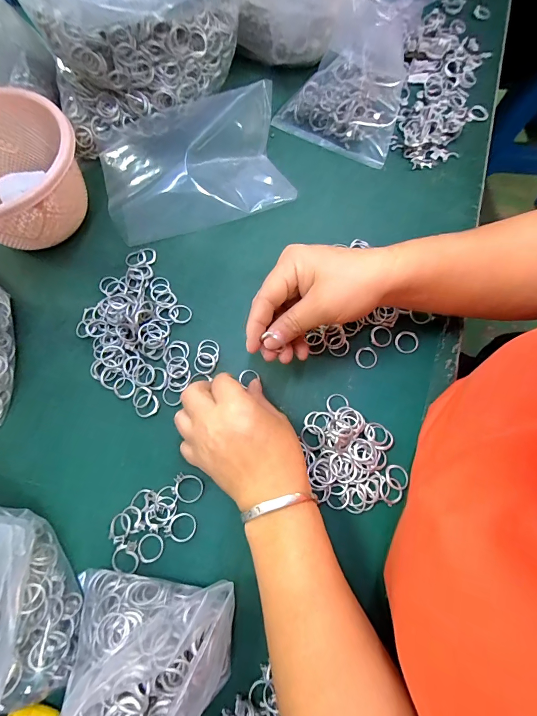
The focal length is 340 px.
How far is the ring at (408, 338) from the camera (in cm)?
33.3
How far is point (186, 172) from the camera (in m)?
0.345
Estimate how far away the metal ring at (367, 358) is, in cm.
33.1
